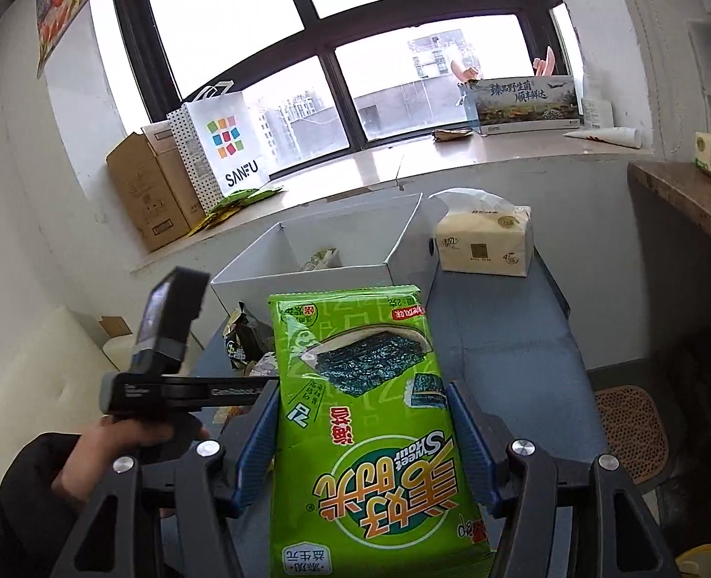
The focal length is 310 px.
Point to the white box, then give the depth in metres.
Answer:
(318,260), 0.540 metres

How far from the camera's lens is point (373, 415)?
0.102m

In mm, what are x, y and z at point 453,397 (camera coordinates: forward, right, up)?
(103, 35, -39)

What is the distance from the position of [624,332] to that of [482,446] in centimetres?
84.3

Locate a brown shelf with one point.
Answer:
[696, 206]

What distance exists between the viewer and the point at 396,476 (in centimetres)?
8.9

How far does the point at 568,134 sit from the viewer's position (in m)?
0.533

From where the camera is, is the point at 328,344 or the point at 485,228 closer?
the point at 328,344

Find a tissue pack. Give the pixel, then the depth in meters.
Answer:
(485, 242), 0.397 meters

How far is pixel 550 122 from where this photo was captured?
0.619m

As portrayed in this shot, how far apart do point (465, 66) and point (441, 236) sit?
73.8 cm

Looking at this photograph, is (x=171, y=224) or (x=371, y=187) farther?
(x=171, y=224)

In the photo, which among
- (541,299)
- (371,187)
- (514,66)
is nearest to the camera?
(541,299)

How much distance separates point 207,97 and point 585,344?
1.359 meters

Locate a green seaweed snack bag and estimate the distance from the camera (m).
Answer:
[363, 421], 0.101 m

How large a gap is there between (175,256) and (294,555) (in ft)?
2.780

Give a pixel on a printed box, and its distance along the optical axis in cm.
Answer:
[525, 105], 61.3 cm

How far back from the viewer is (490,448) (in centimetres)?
7.2

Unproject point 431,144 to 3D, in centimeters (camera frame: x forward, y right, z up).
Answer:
(75.7, 20.2, 39.3)

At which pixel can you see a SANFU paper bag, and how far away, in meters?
(222, 150), 0.897 meters

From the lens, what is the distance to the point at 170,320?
0.602ft

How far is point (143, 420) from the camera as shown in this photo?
0.147 metres

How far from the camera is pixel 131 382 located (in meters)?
0.146
